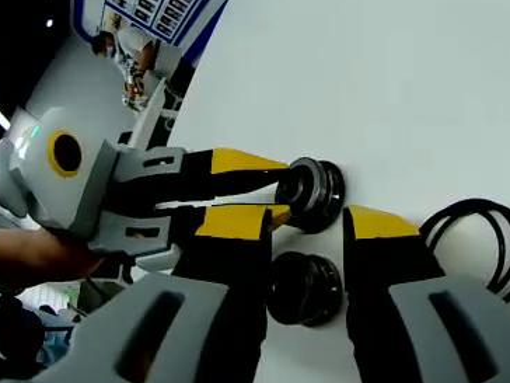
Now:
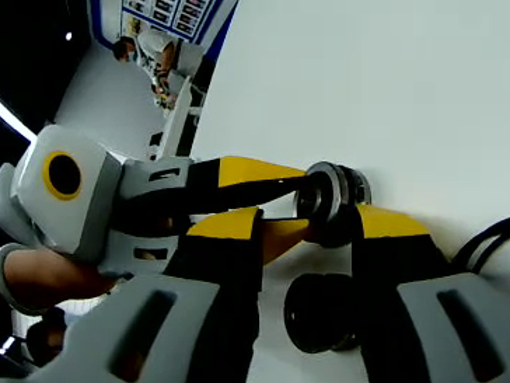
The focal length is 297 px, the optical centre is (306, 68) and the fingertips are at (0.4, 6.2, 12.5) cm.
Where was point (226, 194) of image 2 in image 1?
[217, 180]
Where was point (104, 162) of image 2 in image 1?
[102, 146]
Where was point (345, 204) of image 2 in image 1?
[323, 193]
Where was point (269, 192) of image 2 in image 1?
[256, 181]
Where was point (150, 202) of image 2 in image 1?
[144, 186]
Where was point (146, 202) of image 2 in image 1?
[139, 186]
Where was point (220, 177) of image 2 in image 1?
[213, 166]
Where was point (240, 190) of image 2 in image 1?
[230, 177]
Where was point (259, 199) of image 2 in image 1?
[248, 187]
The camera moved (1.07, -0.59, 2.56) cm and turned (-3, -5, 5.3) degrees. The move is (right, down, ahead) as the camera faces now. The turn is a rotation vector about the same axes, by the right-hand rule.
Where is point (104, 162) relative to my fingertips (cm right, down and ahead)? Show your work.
Same point in image 1: (102, 146)
Lens distortion: too large to triangulate
Depth by eye ≈ 14.5 cm
Right of the camera ≈ -12.4 cm
Down from the camera ≈ 5.7 cm
From the fingertips = (right, down, depth) − fingertips = (-12.4, 5.7, 14.5) − (0.4, 6.2, 12.5) = (-12.8, -0.5, 2.0) cm
Would closing now pinch that exact spot? no
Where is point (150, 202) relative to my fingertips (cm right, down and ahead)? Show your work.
Same point in image 1: (144, 186)
Lens distortion: significant, but it mostly cancels in the depth
Without the rotation = (144, 186) rotated by (3, 5, -5.3) degrees = (189, 176)
Disparity in x = 189 − 150 = 39 px
Pixels from centre = 189 − 306 = -117 px
Depth = (focal length × move right − pixels from centre × move ahead) / disparity = (297 × 1.07 − (-117) × 2.56) / 39 = (317.79 − (-299.52)) / 39 = 617.31 / 39 = 15.8 cm
Right of the camera ≈ -10.0 cm
Down from the camera ≈ 8.6 cm
From the fingertips = (right, down, depth) − fingertips = (-10.0, 8.6, 15.8) − (0.4, 6.2, 12.5) = (-10.4, 2.4, 3.3) cm
Would closing now pinch that exact spot? no
